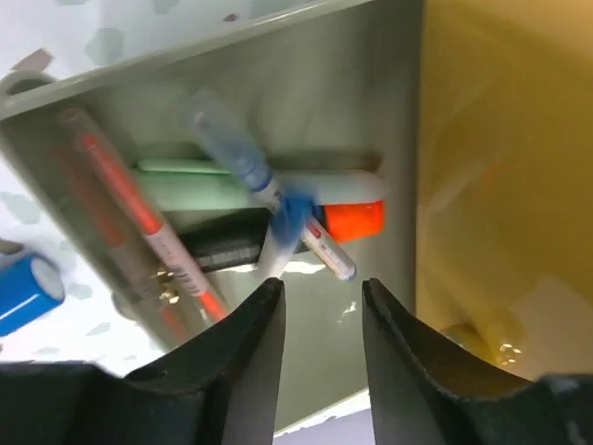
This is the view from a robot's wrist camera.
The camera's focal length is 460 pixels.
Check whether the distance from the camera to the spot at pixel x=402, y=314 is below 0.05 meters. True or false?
False.

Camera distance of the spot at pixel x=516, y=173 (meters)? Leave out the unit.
0.097

